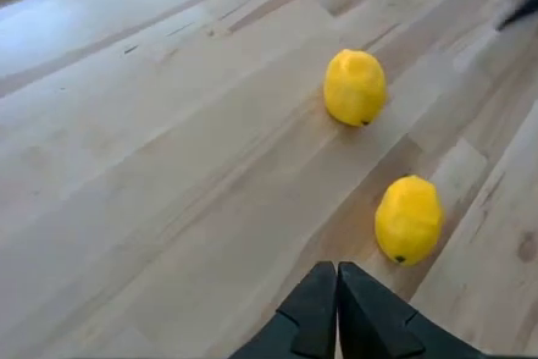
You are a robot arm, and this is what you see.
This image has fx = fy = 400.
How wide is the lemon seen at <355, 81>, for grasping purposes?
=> ~2.0 in
